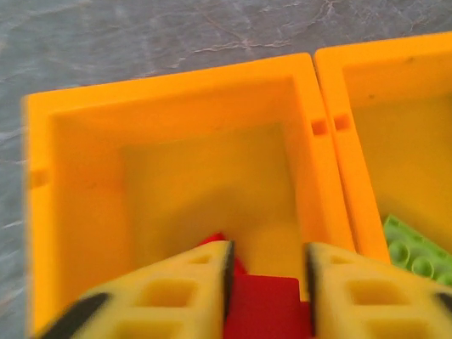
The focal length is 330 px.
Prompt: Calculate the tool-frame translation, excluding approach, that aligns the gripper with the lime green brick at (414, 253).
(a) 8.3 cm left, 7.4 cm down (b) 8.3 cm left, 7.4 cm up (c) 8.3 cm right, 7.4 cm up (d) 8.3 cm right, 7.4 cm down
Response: (d) 8.3 cm right, 7.4 cm down

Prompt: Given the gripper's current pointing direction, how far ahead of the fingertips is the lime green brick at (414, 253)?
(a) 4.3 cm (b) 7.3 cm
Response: (b) 7.3 cm

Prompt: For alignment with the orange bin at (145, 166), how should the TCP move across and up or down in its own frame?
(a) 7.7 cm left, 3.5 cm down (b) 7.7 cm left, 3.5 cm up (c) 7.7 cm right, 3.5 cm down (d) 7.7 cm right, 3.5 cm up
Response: (a) 7.7 cm left, 3.5 cm down

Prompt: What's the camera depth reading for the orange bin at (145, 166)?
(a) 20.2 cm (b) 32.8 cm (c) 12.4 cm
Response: (a) 20.2 cm

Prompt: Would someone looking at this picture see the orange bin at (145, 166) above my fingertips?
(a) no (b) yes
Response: (b) yes

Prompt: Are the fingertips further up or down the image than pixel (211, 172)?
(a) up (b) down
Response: (b) down

